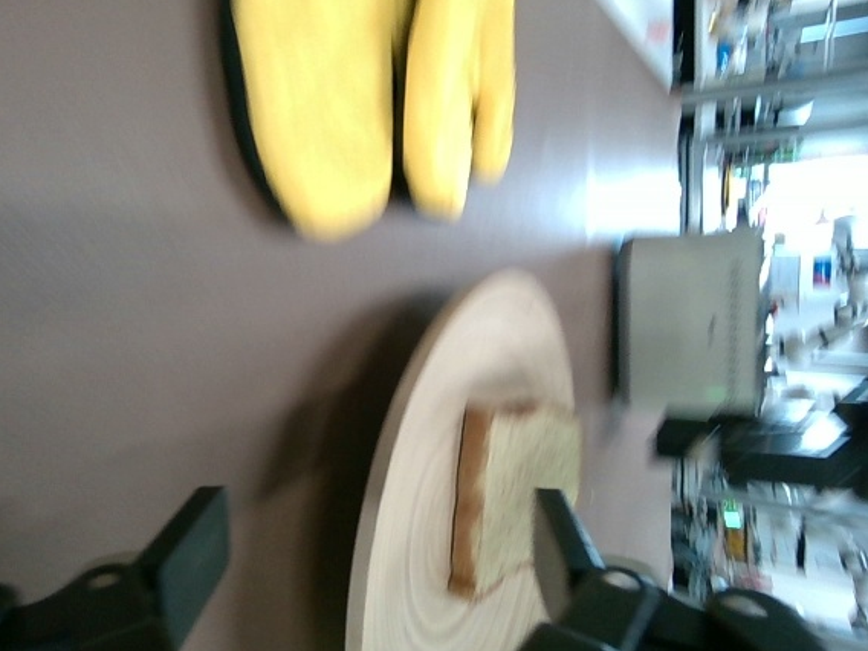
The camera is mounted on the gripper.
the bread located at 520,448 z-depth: 37.5 cm
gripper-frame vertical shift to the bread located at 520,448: 4.6 cm down
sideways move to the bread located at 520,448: 7.5 cm to the right
